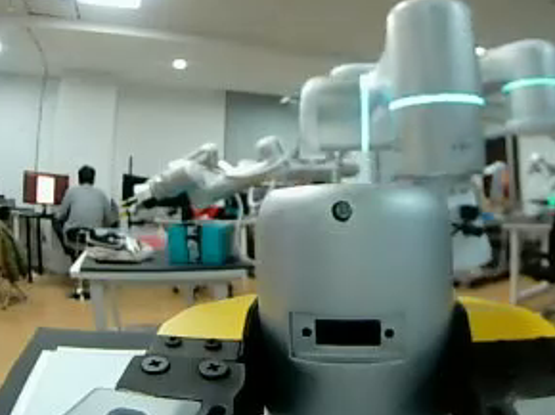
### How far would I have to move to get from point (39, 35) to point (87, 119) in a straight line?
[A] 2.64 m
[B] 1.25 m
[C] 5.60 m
B

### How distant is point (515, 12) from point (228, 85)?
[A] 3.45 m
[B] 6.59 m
A

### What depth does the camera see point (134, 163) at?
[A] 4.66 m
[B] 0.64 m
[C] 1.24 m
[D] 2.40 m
A

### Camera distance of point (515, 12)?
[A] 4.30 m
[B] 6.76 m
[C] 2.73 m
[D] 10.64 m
C

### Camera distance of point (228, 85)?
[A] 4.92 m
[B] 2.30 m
A

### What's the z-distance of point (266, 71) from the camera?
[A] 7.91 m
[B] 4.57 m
B

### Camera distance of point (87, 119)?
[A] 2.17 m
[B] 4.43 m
B

